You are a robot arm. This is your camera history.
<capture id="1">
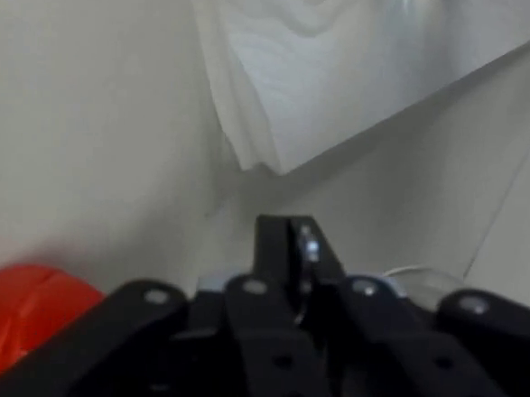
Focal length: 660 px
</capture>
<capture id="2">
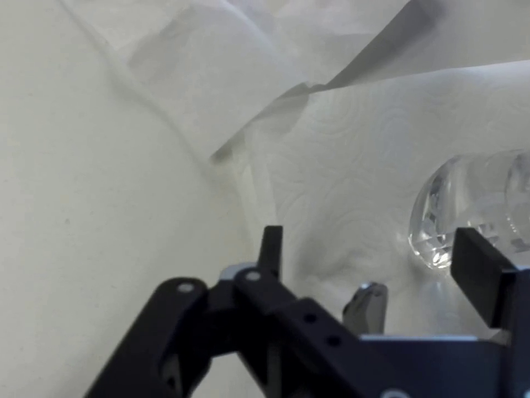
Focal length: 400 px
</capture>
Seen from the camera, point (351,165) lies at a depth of 9.0 inches.
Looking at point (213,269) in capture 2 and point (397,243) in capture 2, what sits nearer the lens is point (213,269) in capture 2.
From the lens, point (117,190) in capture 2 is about 7.7 inches away.
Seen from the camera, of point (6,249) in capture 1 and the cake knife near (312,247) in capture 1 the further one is point (6,249) in capture 1.
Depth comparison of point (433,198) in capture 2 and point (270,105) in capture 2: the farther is point (433,198) in capture 2.
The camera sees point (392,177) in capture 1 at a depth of 13.0 inches.
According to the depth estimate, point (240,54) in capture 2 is 7.6 inches from the camera.
